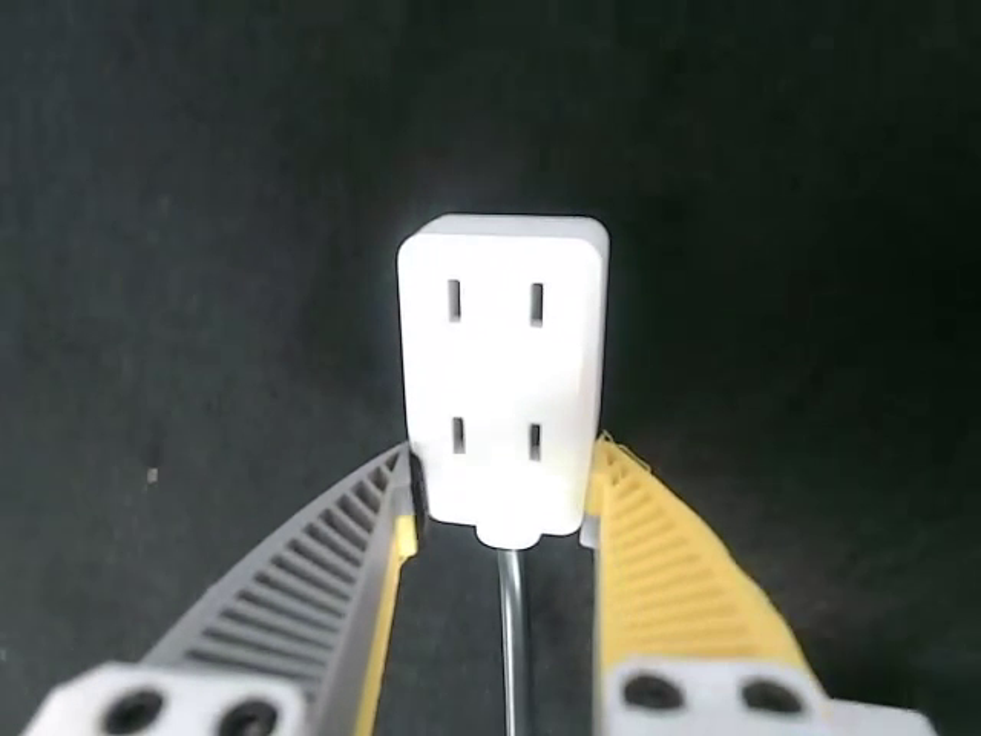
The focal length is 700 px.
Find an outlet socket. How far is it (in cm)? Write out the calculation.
Location: (505, 361)
Edge pixels: (403, 381), (599, 384)
Apparent size = sqrt((599 - 403)**2 + (384 - 381)**2) = 196 px
Real size ~ 3.0 cm
Depth = focal length * real size / apparent size = 700 * 3.0 / 196 = 10.7 cm
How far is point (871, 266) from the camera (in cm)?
11.2
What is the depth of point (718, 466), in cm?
12.7
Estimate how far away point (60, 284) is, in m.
0.136
